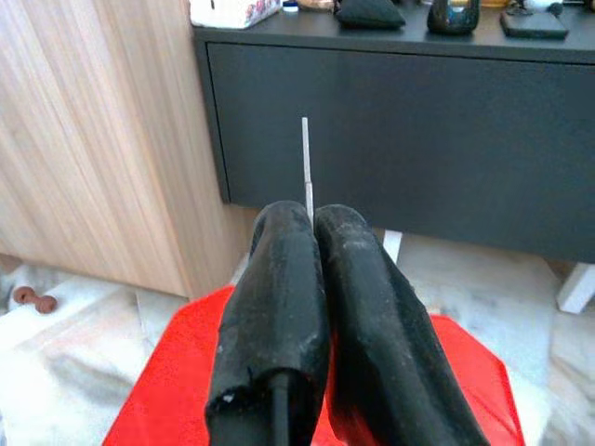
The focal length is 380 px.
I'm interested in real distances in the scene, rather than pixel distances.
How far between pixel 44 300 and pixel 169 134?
53.3cm

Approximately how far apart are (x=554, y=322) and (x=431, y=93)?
58.1cm

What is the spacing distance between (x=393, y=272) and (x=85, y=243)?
78.7 cm

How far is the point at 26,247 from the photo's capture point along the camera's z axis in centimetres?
80.6

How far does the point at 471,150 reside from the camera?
1.844 feet

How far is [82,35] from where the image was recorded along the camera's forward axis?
17.34 inches

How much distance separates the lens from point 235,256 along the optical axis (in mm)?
874

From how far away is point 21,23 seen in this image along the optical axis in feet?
1.494

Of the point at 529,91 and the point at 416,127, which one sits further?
the point at 416,127

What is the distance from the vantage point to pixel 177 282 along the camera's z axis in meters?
0.714

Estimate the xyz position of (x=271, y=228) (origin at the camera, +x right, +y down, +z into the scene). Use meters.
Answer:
(-0.005, 0.002, 0.076)

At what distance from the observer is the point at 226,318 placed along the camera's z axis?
0.200 ft

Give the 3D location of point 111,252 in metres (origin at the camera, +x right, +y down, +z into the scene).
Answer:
(-0.352, 0.070, 0.717)

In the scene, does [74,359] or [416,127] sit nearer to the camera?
[416,127]

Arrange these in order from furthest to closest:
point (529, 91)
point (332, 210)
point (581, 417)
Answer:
point (581, 417), point (529, 91), point (332, 210)

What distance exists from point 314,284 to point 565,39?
60.8cm

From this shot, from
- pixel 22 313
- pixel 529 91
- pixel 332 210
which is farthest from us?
pixel 22 313

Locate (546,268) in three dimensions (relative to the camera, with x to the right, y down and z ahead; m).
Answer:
(0.597, 0.127, 0.875)

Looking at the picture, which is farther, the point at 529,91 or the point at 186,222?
the point at 186,222

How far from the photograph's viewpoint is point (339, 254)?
0.230 ft

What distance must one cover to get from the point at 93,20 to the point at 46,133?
22.3cm

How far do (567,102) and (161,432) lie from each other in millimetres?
586

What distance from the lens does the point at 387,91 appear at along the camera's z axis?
0.545 metres
